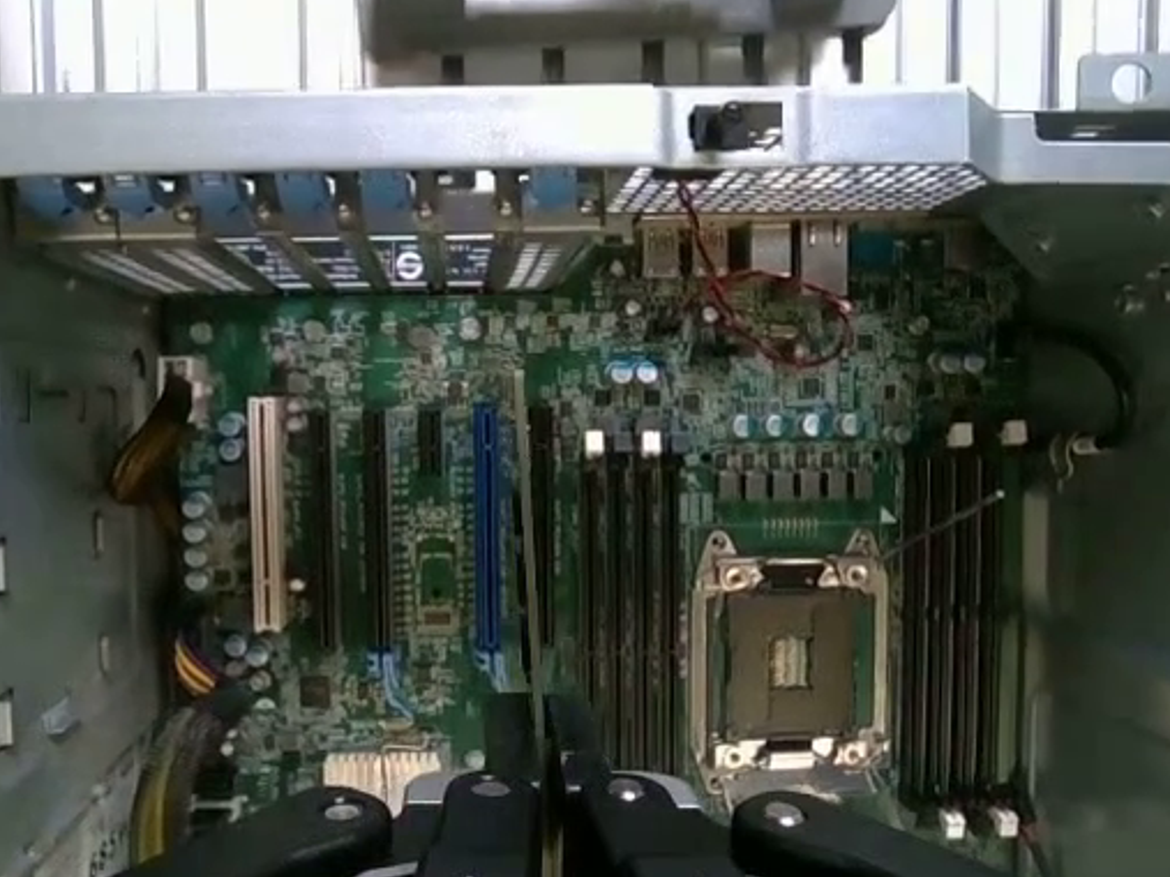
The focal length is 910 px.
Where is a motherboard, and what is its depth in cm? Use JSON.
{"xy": [702, 474], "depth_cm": 34.6}
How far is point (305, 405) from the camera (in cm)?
33.7
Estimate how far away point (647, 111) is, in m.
0.189
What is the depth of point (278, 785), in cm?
35.0
